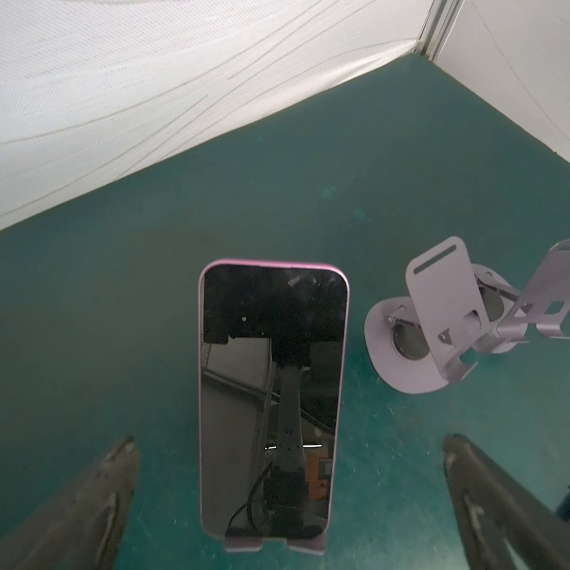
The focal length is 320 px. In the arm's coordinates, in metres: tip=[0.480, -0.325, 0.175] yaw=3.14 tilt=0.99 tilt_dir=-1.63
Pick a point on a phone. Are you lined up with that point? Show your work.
Phone: pixel (271, 343)
Where the gripper would land if it went straight down: (272, 464)
Error right in the picture: about -0.003 m
Error up in the picture: about 0.047 m
Picture right, in the arm's axes = (cos(yaw), sin(yaw)) = (cos(3.14), sin(3.14)) = (-1.000, 0.002)
Picture up, in the arm's axes = (-sin(yaw), cos(yaw)) = (-0.002, -1.000)
Move = error right * picture right + error up * picture up = -0.003 * (-1.000, 0.002) + 0.047 * (-0.002, -1.000) = (0.003, -0.047) m
Goal = tip + move = (0.480, -0.325) + (0.003, -0.047) = (0.483, -0.372) m
Length of the move = sqrt(0.003^2 + (-0.047)^2) = 0.047 m
Lined up (within 0.02 m)? 0.047 >= 0.02, so no
